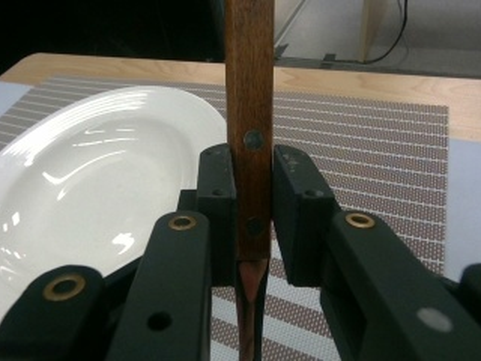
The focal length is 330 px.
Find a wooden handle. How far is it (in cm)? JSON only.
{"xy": [257, 45], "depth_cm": 9.1}
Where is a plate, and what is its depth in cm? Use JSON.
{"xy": [60, 205], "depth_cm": 26.3}
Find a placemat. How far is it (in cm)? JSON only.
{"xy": [373, 142], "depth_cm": 24.5}
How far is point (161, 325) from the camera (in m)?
0.050
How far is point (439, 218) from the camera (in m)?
0.195
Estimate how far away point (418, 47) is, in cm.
149.4
